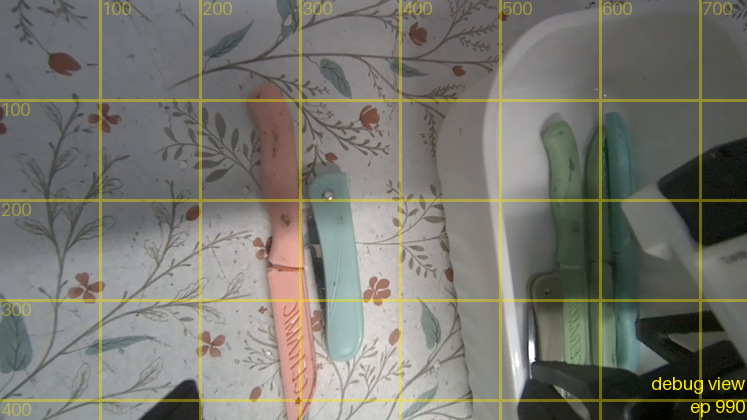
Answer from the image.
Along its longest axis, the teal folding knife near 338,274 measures 98 millimeters.
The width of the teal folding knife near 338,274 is 25 millimeters.
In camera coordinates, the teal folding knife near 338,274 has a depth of 173 millimeters.
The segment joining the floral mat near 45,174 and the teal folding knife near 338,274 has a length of 142 millimeters.
